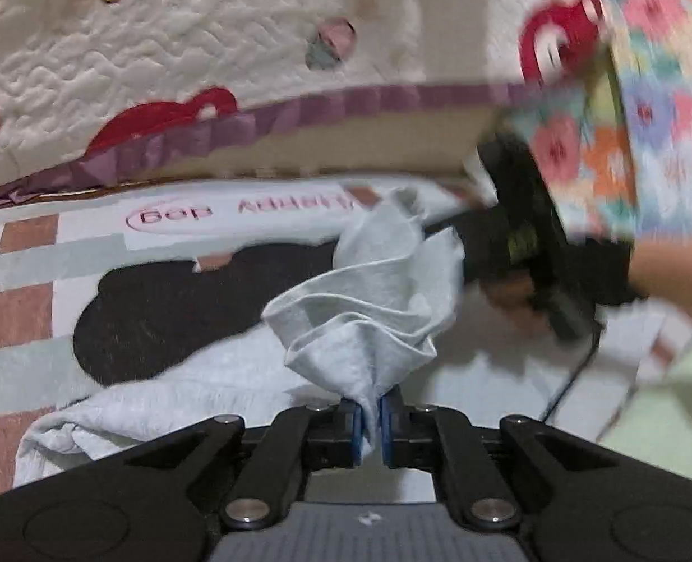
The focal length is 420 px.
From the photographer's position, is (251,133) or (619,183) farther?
(619,183)

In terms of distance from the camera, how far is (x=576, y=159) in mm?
718

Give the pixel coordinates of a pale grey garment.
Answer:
[363,304]

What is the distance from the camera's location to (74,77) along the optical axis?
1.053 feet

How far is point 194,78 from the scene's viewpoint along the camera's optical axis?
1.296 feet

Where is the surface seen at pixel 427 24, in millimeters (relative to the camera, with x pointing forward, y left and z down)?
(478, -102, -340)

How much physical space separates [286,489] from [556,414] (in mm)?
360

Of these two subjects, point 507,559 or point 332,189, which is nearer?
point 507,559

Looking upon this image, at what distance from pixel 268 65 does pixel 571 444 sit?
469mm

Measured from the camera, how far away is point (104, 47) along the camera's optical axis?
12.60 inches

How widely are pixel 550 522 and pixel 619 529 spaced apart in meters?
0.012

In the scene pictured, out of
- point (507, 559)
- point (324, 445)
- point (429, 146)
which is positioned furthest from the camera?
point (429, 146)

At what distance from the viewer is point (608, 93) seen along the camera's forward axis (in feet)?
2.102

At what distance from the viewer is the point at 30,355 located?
24.1 centimetres

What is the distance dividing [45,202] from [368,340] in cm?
45.1

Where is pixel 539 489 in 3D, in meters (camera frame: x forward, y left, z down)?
(0.066, -0.036, 0.039)

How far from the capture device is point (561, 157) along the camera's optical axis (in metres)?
0.711

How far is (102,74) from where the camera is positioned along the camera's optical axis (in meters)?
0.337
